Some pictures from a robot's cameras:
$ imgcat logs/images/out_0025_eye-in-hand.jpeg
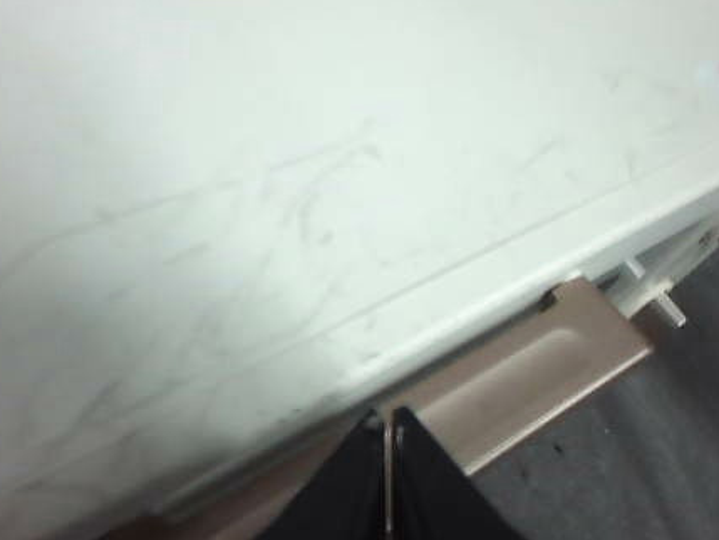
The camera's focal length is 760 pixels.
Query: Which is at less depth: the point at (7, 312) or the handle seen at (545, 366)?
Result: The point at (7, 312).
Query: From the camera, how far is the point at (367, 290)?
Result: Approximately 0.165 m.
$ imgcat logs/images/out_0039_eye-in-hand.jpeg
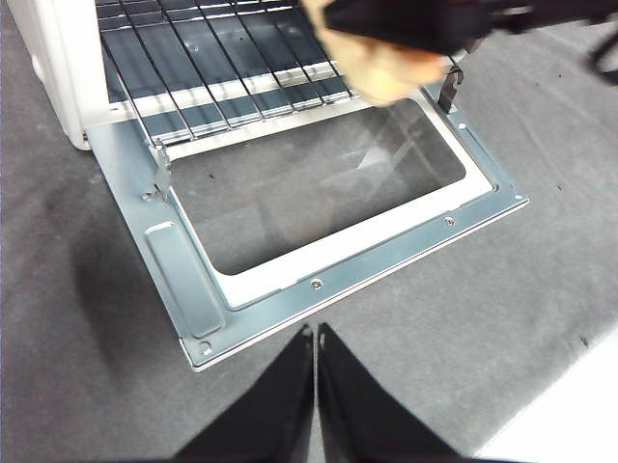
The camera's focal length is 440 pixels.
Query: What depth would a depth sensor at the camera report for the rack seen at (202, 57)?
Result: Approximately 0.349 m.
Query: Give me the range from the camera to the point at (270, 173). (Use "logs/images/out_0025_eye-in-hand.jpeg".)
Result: Approximately 0.176 m.
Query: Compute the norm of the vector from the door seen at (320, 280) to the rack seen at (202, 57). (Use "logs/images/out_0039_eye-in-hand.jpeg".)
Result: Approximately 0.207 m.
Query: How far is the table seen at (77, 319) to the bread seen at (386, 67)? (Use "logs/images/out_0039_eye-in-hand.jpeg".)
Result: Approximately 0.229 m.
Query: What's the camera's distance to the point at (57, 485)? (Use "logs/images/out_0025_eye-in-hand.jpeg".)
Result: Approximately 0.132 m.
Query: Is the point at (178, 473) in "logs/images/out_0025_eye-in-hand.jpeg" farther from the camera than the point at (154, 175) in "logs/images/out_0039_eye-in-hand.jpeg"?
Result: No.
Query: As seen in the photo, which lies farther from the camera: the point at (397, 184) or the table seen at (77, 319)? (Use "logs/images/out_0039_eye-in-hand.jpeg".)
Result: The point at (397, 184).
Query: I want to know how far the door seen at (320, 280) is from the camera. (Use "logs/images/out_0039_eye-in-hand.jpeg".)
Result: Approximately 0.272 m.
